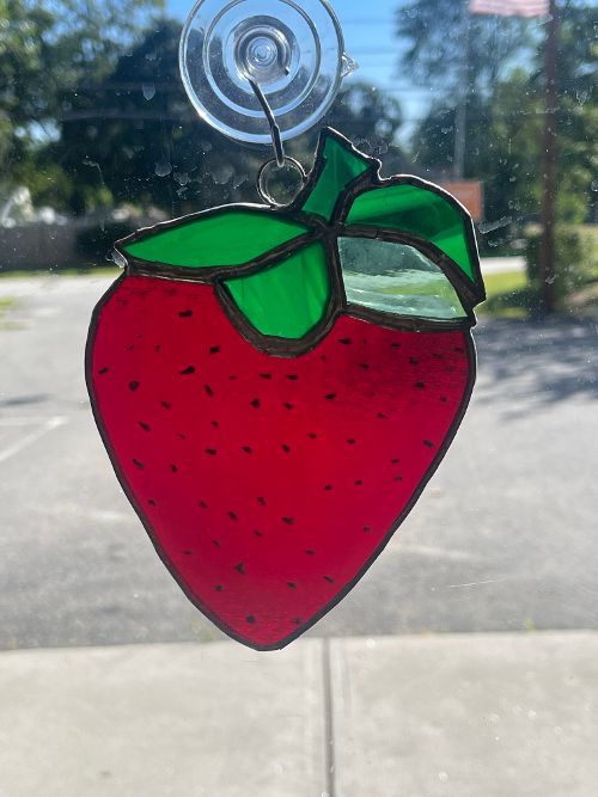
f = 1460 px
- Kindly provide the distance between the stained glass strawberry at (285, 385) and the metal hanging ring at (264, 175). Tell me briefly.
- approx 6.0 centimetres
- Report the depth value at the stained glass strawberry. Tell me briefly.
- Approximately 41.9 centimetres.
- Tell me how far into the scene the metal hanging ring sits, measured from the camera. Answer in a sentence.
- Its depth is about 40.8 centimetres.
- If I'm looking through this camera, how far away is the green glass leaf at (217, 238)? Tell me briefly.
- About 39.7 centimetres from the camera.
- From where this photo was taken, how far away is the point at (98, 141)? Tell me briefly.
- Somewhere near 43.5 centimetres.
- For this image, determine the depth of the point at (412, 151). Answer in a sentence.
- I'd estimate 43.0 centimetres.
